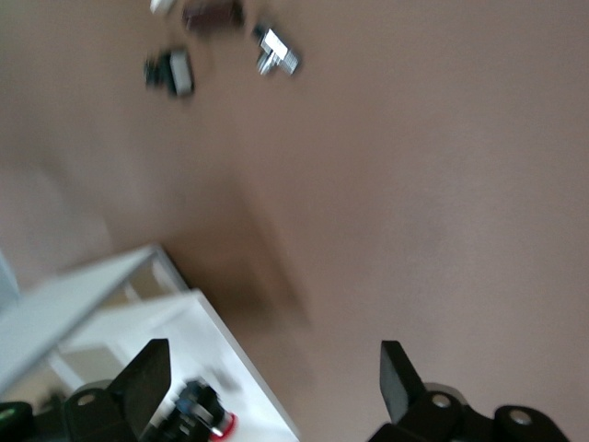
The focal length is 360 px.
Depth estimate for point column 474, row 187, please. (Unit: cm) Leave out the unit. 38.6
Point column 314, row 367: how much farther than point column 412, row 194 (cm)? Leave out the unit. 20.7
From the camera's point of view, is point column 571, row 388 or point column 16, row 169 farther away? point column 16, row 169
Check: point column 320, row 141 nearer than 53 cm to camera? Yes
